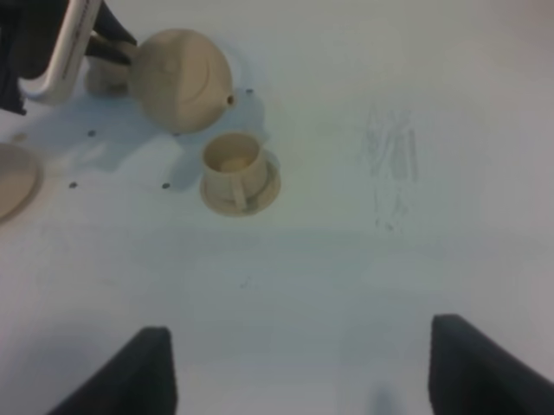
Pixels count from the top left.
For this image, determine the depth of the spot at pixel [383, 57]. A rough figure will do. around 56cm
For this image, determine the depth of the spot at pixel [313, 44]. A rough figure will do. around 59cm
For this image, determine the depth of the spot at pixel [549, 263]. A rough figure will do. around 39cm
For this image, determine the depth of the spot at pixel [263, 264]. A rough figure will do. around 41cm
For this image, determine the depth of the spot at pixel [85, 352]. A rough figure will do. around 38cm
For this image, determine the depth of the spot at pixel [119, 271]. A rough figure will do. around 42cm
